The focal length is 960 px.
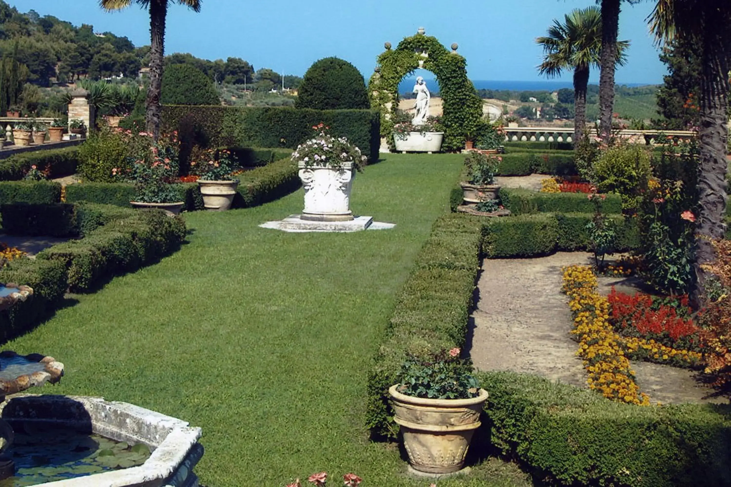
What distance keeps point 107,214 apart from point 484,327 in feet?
22.8

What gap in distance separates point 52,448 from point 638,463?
358cm

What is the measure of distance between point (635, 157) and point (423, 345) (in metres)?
11.8

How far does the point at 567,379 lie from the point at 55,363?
5.13 m

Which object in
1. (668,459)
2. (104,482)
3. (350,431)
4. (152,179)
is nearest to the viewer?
(104,482)

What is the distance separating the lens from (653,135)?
30.3 m

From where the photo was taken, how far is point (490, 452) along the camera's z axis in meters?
7.00

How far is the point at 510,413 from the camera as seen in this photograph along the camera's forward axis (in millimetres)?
6711

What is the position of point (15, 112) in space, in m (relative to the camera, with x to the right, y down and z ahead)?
(-12.51, -4.67, 34.44)

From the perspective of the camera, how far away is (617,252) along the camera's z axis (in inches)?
640

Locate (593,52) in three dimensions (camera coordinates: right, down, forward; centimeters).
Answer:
(686, -575, 2903)

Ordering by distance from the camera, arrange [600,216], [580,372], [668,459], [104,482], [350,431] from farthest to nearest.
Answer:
[600,216], [580,372], [350,431], [668,459], [104,482]

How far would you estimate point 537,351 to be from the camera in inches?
392

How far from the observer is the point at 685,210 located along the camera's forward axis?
12.4 m

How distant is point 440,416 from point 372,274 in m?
6.78

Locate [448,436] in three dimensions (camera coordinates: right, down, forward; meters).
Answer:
(0.55, 1.29, 6.44)

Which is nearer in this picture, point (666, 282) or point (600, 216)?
point (666, 282)

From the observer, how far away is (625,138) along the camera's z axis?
890 inches

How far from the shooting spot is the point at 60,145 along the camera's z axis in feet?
95.3

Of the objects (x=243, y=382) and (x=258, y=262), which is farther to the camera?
(x=258, y=262)

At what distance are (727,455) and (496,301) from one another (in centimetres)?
649

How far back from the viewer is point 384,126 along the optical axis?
110ft

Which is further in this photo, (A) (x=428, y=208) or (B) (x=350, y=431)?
(A) (x=428, y=208)
